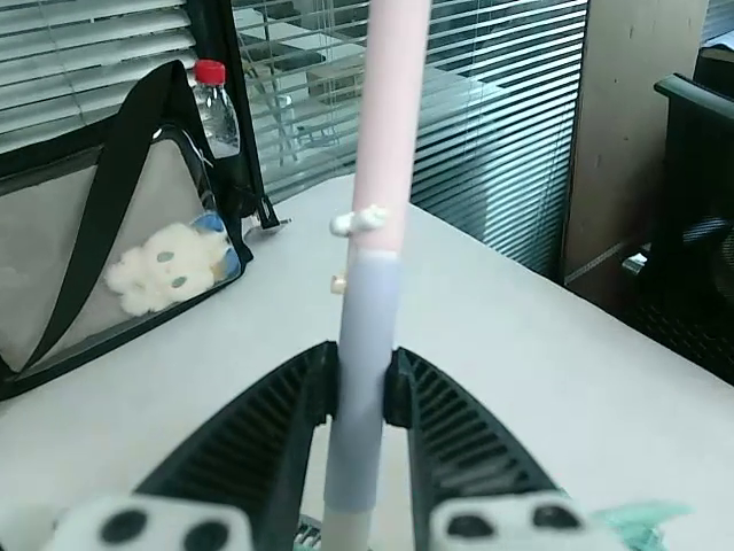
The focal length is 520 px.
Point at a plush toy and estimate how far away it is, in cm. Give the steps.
Pixel: (177, 264)
Endpoints: (119, 292), (226, 238)
Apparent size = sqrt((226 - 119)^2 + (292 - 238)^2) = 120 px
True size: about 12.5 cm
Depth = focal length * true size / apparent size = 520 * 12.5 / 120 = 54.2 cm
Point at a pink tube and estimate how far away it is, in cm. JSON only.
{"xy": [393, 45], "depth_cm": 12.0}
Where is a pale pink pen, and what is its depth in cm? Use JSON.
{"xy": [396, 119], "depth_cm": 12.4}
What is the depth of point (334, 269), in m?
0.655
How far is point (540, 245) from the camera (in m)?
1.342
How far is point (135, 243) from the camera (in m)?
0.544
